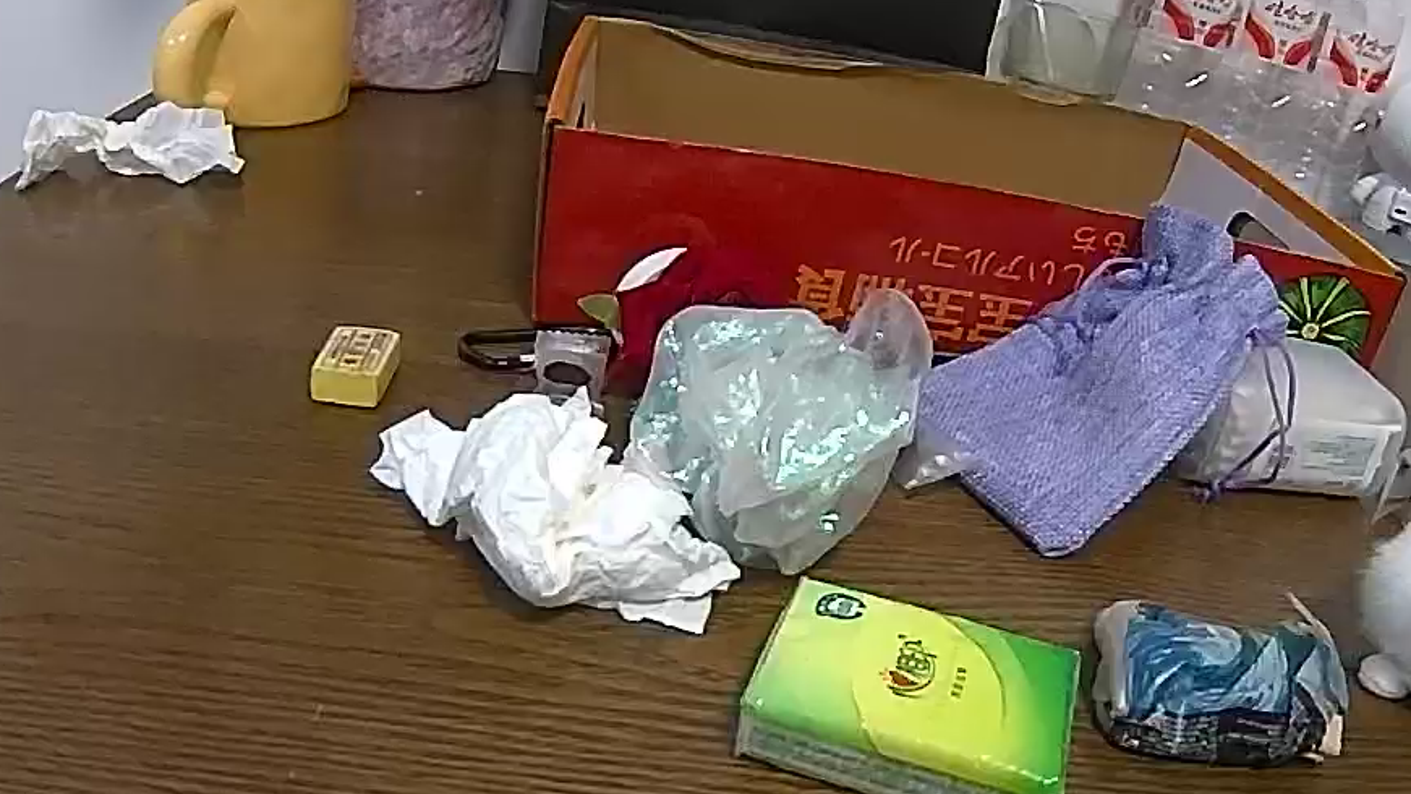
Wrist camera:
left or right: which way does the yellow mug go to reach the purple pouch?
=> right
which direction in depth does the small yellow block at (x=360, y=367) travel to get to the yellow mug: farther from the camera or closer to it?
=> farther
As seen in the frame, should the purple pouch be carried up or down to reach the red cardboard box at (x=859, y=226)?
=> up
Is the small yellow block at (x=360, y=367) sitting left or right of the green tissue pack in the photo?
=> left
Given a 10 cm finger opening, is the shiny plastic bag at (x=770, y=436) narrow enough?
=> yes
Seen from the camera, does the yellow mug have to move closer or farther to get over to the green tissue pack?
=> closer
